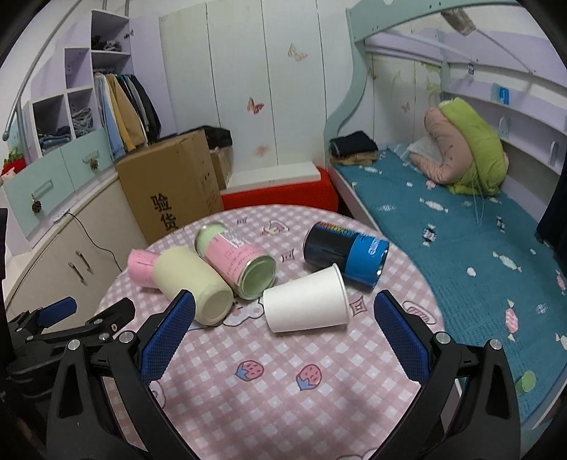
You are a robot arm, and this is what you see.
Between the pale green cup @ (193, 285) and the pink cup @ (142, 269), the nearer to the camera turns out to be the pale green cup.
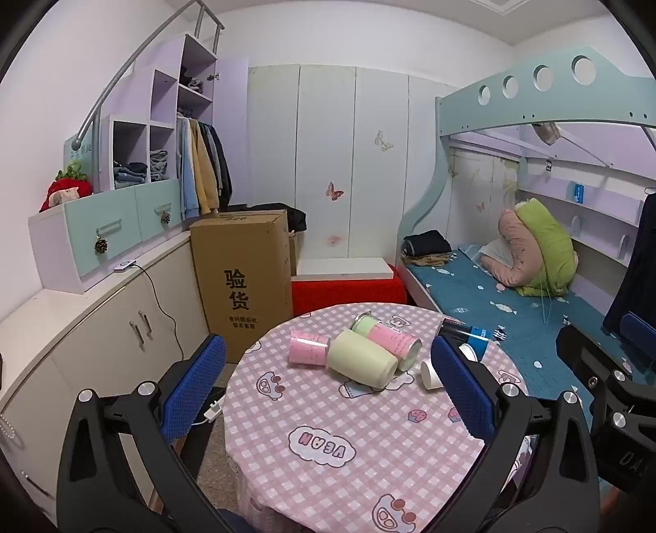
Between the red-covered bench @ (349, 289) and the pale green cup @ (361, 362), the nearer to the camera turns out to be the pale green cup.
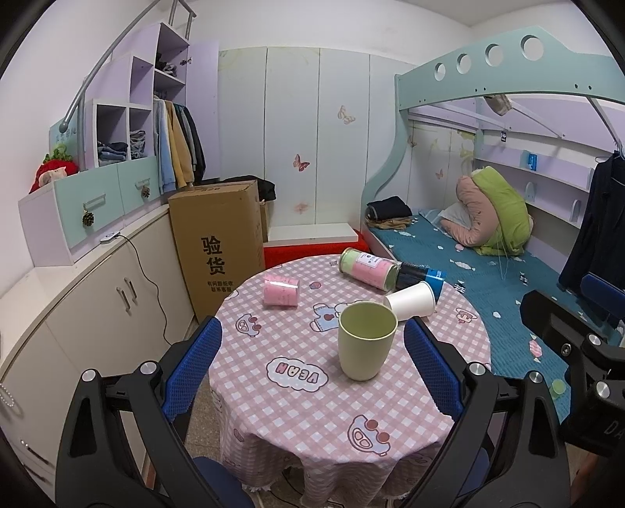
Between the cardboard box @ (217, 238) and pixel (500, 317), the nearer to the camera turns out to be pixel (500, 317).
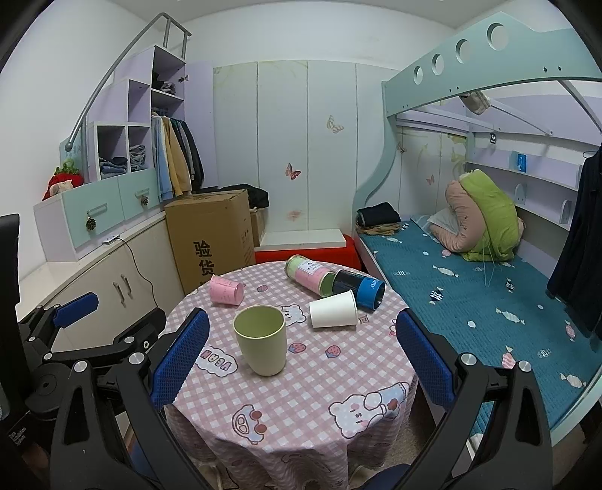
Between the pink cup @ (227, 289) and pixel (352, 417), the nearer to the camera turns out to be pixel (352, 417).
